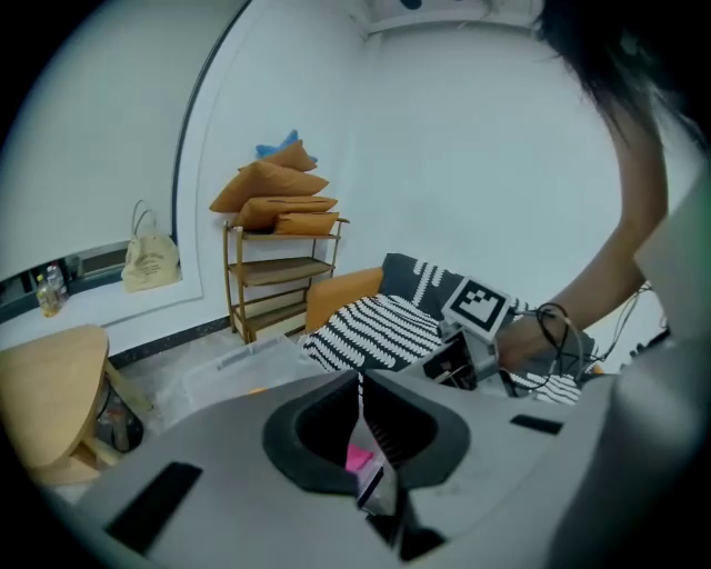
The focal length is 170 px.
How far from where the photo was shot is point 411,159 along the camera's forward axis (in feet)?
3.02

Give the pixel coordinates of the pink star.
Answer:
(358, 457)

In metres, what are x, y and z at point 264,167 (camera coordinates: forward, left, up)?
(0.505, 0.349, 0.459)

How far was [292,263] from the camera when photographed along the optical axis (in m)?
1.09

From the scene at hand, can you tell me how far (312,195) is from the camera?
0.87 metres

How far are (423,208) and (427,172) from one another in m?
0.24

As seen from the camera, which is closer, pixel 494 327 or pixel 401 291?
pixel 494 327

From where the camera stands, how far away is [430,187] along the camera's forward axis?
2.989 feet

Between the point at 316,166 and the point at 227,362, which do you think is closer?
the point at 227,362

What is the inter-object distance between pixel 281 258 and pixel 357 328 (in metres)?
0.78

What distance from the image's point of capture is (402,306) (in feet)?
3.21

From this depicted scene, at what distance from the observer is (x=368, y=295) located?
95.5 centimetres

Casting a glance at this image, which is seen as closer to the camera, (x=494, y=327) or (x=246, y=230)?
(x=494, y=327)

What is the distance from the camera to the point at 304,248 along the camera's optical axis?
4.075ft

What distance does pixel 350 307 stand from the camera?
0.79 metres

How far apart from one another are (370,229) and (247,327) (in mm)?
1020

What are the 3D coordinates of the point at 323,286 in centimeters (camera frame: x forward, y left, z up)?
(66.0, 13.3, 0.7)

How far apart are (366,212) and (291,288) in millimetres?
819
